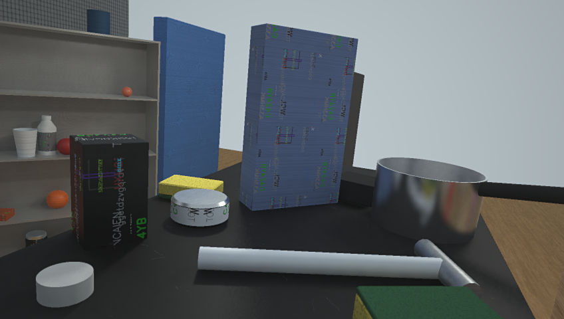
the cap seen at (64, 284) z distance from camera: 13.4 inches
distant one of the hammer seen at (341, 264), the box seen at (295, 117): The box
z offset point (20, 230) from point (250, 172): 34.5 inches
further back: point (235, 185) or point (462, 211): Point (235, 185)
